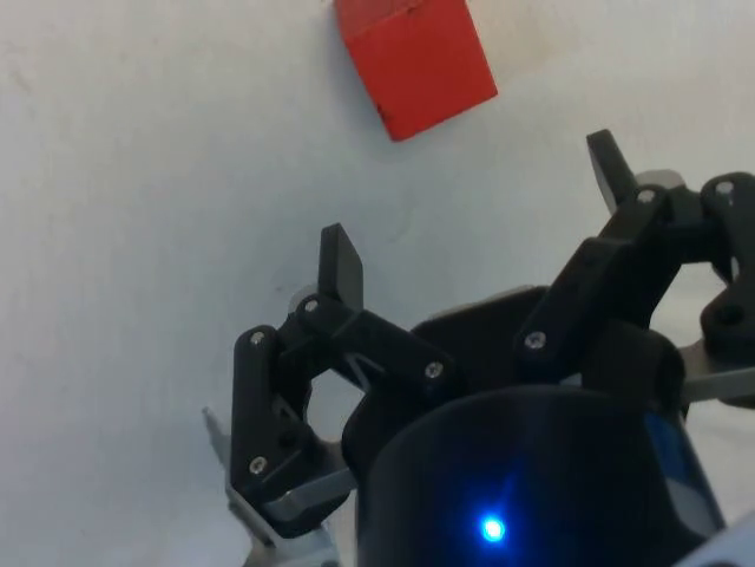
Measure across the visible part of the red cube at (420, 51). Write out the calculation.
Actual size ≈ 4.9 cm
Edge pixels: (358, 74), (476, 31)
Size in the image = sqrt((476 - 358)^2 + (74 - 31)^2) = 126 px
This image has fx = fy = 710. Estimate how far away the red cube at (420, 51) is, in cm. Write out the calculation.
Distance = focal length * actual size / size in the image = 710 * 4.9 / 126 = 27.6 cm
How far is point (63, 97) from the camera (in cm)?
32.3
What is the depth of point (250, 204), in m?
0.369
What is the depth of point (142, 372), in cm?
43.0
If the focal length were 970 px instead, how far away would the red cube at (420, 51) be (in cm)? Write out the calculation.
Distance = focal length * actual size / size in the image = 970 * 4.9 / 126 = 37.7 cm
